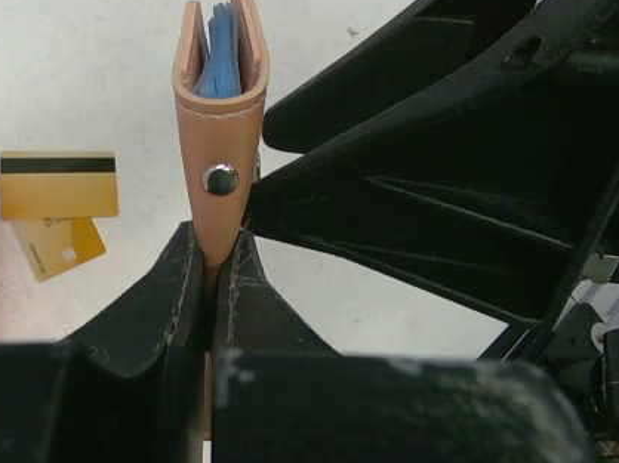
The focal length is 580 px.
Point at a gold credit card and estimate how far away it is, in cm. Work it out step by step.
Pixel: (40, 184)
Edges: (57, 153), (57, 215)
Apparent span = 215 - 153 = 62 px
Physical span ~ 4.9 cm
Depth = focal length * physical span / apparent span = 580 * 4.9 / 62 = 45.8 cm
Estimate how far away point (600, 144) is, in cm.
11.8
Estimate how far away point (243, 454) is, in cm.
3.0
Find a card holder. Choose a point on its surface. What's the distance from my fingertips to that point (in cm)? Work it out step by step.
Where the fingertips would meet: at (217, 242), depth ~ 14.9 cm
Card holder: at (218, 130), depth ~ 10.6 cm
Forward = object depth - fingertip depth = 10.6 - 14.9 = -4.3 cm
Right of the fingertips ~ 0.2 cm
Down from the fingertips ~ -2.5 cm
Total distance = sqrt(forward**2 + right**2 + down**2) = sqrt((-4.3)**2 + 0.2**2 + (-2.5)**2) = 5.0 cm
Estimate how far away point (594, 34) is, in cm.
10.8
